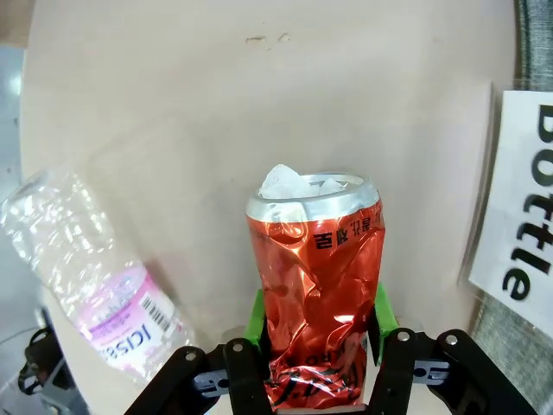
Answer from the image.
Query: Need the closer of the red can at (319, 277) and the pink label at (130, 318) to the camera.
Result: The red can.
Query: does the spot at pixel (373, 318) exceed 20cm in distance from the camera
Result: No.
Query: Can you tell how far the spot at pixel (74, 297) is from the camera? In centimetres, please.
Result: 13.1cm.
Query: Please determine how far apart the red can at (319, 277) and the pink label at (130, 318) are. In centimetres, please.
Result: 9.9cm.
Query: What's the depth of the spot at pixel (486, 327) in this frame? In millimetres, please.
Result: 156mm.
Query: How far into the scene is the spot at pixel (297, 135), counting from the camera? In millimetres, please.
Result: 149mm.
